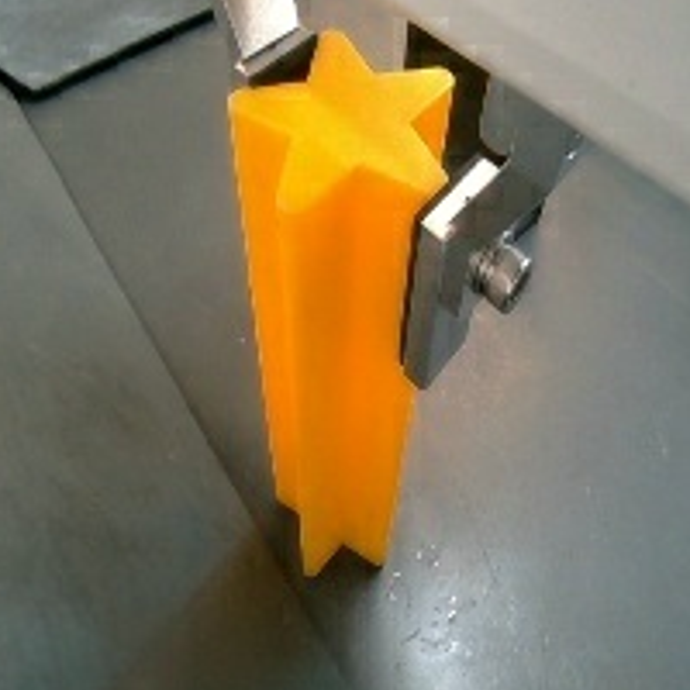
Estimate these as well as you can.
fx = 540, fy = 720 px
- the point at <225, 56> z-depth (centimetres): 42.7
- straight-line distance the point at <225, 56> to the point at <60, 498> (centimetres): 33.0
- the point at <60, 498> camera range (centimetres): 17.1
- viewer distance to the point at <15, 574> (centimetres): 14.5
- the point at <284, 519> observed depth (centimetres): 23.9
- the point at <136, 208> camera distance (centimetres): 34.0
